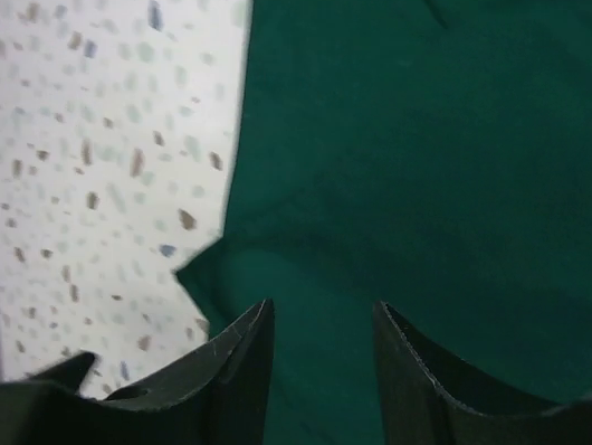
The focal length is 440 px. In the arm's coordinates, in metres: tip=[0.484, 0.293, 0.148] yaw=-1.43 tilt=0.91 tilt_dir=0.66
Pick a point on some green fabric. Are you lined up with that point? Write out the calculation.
Green fabric: at (469, 172)
Where the gripper would land, going straight down: (428, 271)
Error right in the picture ≈ 0.016 m
Error up in the picture ≈ 0.052 m
Picture right, in the arm's axes = (cos(yaw), sin(yaw)) = (cos(-1.43), sin(-1.43)) = (0.140, -0.990)
Picture up, in the arm's axes = (-sin(yaw), cos(yaw)) = (0.990, 0.140)
Move = error right · picture right + error up · picture up = 0.016 · (0.140, -0.990) + 0.052 · (0.990, 0.140) = (0.054, -0.009) m
Target = tip + move = (0.484, 0.293) + (0.054, -0.009) = (0.538, 0.284) m
Length of the move = √(0.054² + (-0.009)²) = 0.055 m
Lined up (within 0.02 m)? 0.055 ≥ 0.02, so no
